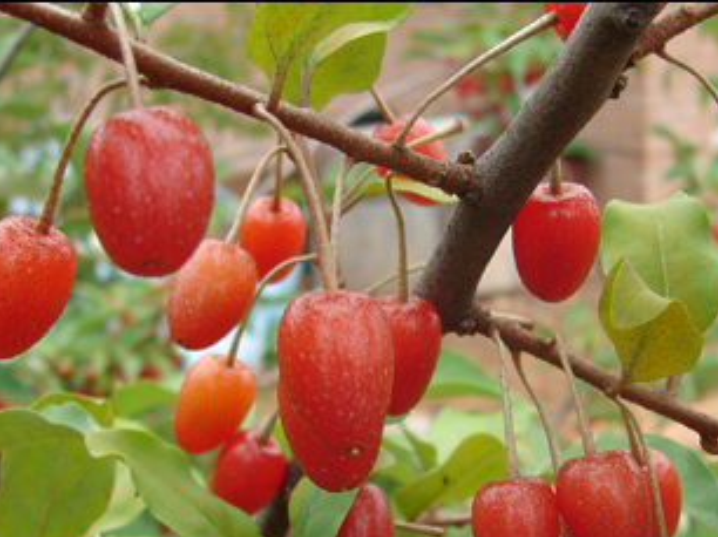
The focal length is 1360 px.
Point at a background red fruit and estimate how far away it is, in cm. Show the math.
Position in the image: (148, 188)
Endpoints: (146, 109), (151, 275)
Size in pixels = sqrt((151 - 146)^2 + (275 - 109)^2) = 166 px
Real size: about 1.6 cm
Depth = focal length * real size / size in pixels = 1360 * 1.6 / 166 = 13.1 cm
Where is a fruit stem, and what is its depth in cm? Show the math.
Position in the image: (308, 195)
Endpoints: (261, 104), (334, 287)
Size in pixels = sqrt((334 - 261)^2 + (287 - 104)^2) = 197 px
Real size: about 2.1 cm
Depth = focal length * real size / size in pixels = 1360 * 2.1 / 197 = 14.5 cm
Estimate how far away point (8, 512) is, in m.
0.215
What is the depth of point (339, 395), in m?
0.141
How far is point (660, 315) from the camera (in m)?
0.166
